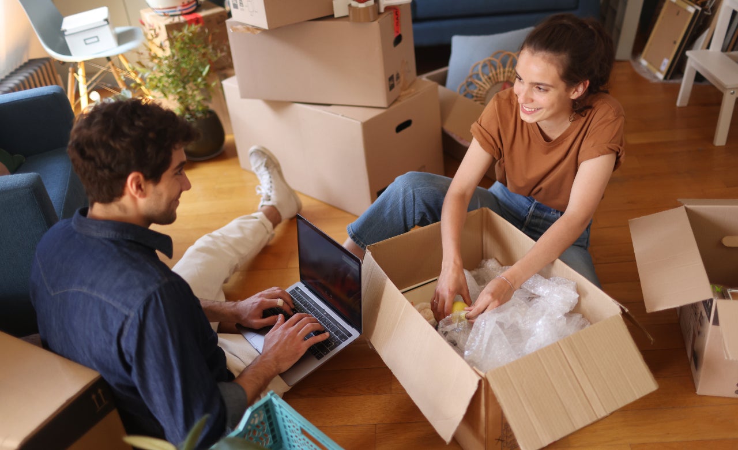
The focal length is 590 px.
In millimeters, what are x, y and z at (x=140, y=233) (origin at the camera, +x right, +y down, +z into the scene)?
(-409, 15, 1057)

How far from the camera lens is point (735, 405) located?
1.43 meters

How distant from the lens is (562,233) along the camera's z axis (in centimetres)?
139

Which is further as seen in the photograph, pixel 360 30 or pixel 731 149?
pixel 731 149

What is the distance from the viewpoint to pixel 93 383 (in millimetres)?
1104

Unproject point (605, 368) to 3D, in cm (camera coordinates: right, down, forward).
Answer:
(45, 27, 112)

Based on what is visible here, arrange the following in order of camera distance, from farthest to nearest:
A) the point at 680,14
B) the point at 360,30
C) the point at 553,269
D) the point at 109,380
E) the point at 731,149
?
the point at 680,14 > the point at 731,149 > the point at 360,30 > the point at 553,269 > the point at 109,380

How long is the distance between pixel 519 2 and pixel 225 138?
1.63m

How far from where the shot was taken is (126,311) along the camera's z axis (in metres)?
0.96

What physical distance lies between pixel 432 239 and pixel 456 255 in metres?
0.15

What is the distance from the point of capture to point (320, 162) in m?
2.29

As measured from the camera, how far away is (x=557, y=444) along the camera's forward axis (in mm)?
1392

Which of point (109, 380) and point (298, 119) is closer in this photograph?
point (109, 380)

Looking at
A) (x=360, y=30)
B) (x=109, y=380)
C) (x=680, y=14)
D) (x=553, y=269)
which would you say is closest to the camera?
(x=109, y=380)

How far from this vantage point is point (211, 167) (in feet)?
9.00

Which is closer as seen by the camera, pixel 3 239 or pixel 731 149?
pixel 3 239

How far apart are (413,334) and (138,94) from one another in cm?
264

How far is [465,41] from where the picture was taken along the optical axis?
271cm

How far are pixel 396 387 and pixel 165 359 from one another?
757 millimetres

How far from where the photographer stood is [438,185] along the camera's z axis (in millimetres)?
1648

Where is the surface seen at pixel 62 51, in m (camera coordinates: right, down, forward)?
(-1.59, -0.90, 3.06)

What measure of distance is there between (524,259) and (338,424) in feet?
2.05

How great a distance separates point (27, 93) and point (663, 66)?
115 inches
